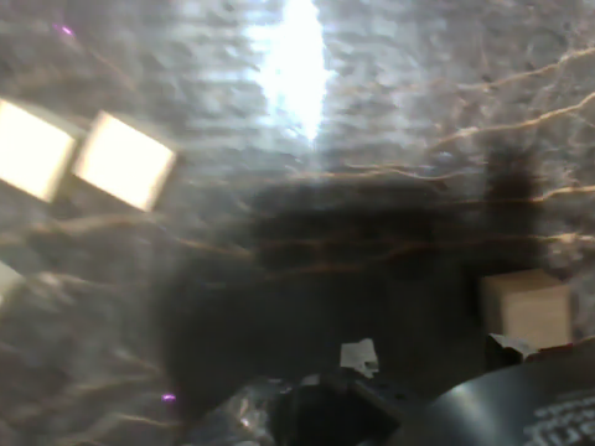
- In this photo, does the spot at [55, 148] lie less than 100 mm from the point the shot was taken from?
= Nope.
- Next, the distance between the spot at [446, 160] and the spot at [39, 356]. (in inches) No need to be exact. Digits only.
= 9
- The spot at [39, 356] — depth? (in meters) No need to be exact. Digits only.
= 0.29
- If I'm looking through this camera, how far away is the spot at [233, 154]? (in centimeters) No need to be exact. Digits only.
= 27
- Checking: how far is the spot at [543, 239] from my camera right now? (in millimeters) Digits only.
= 280
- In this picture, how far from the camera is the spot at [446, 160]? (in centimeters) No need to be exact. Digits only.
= 27
